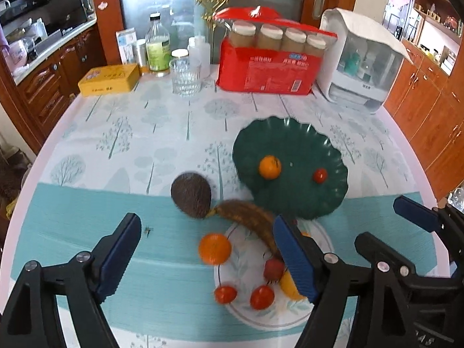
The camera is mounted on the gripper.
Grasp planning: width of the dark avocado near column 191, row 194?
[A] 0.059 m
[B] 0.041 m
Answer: A
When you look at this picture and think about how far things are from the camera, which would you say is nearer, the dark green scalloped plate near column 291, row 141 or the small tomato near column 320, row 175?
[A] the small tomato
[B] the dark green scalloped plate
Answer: A
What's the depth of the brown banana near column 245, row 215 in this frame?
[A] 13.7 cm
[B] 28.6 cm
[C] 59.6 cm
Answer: B
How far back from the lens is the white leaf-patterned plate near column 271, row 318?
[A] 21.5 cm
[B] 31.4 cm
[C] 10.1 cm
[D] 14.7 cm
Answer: A
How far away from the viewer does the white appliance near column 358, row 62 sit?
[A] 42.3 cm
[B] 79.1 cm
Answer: A
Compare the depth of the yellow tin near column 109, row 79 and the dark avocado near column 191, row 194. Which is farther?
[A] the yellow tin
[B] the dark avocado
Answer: A
